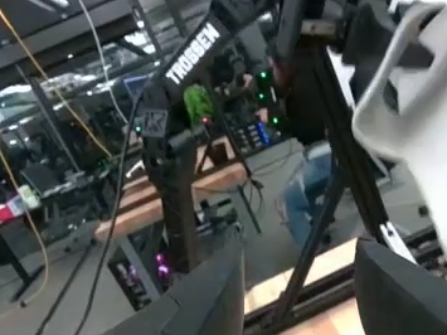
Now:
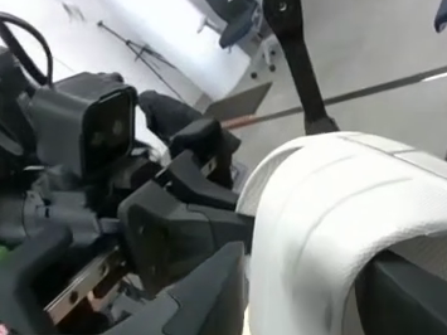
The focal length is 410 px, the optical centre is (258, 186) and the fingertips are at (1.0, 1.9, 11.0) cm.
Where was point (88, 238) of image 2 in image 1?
[336, 9]
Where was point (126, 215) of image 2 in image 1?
[361, 8]
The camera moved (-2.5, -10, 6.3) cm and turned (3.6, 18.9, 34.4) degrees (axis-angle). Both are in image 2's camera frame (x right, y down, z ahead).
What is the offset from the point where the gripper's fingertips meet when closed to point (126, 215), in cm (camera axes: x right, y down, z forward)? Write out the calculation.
Same point in image 1: (361, 8)
Lens distortion: small
With the camera's turn undone = (361, 8) rotated by (-3.6, -18.9, -34.4) degrees = (121, 47)
Disparity in y = 47 − 215 = -168 px
Pixels from centre = 47 − 186 = -139 px
Depth = (focal length × move down − pixels from centre × move ahead) / disparity = (410 × (-10) − (-139) × 6.3) / (-168) = (-4100 − (-875.7)) / (-168) = -3224.3 / (-168) = 19.2 cm
Right of the camera = (x − centre x) × depth / focal length = (126 − 258) × 19.2 / 410 = -6.2 cm
Down from the camera = (y − centre y) × depth / focal length = (215 − 186) × 19.2 / 410 = 1.4 cm
Offset = (right, down, depth) − fingertips = (-6.2, 1.4, 19.2) − (1.0, 1.9, 11.0) = (-7.2, -0.5, 8.2) cm
Would the fingertips close on that exact spot? no
